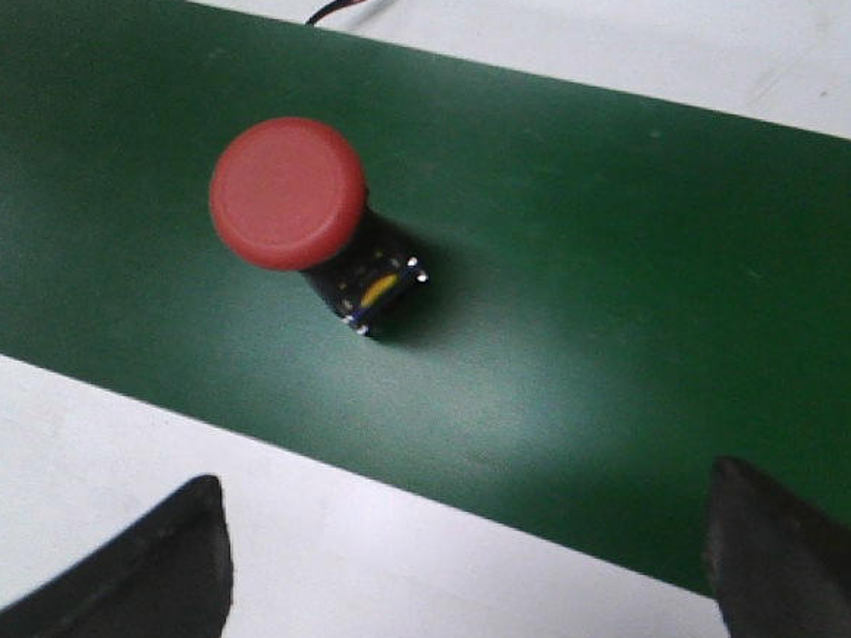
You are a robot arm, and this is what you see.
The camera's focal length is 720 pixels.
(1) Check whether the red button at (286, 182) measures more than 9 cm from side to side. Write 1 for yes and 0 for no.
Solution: 0
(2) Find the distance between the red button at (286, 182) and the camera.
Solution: 16.1 cm
